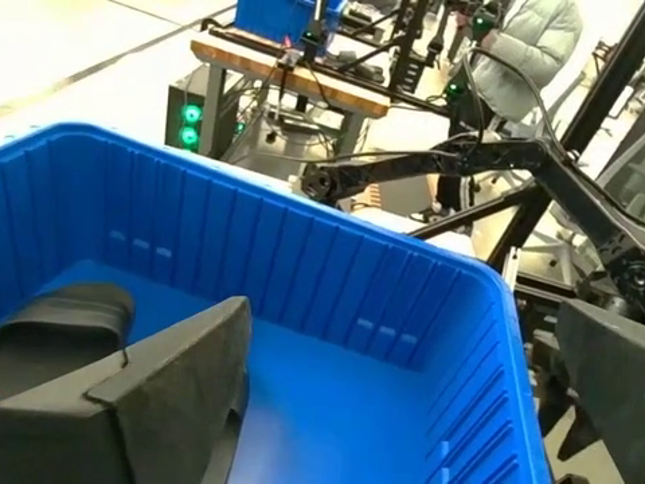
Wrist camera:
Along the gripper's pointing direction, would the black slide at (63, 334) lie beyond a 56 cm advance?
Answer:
no
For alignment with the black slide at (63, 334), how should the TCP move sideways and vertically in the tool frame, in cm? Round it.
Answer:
left: 31 cm, down: 17 cm
